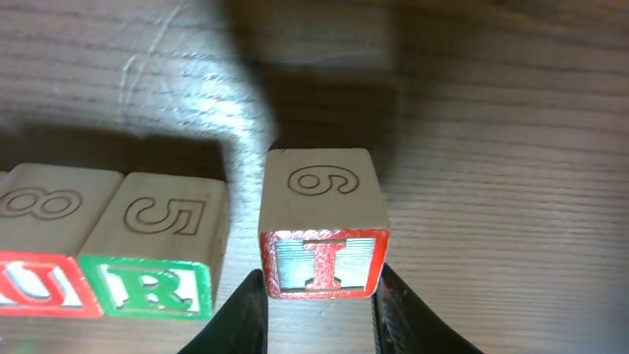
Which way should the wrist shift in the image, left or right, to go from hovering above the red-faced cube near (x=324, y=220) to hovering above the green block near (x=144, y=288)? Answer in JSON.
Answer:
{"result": "left"}
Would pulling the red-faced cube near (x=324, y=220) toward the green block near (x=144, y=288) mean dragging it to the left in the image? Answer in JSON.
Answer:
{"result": "yes"}
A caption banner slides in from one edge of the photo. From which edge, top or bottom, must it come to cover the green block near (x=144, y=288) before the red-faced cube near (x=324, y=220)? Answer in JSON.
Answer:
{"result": "bottom"}
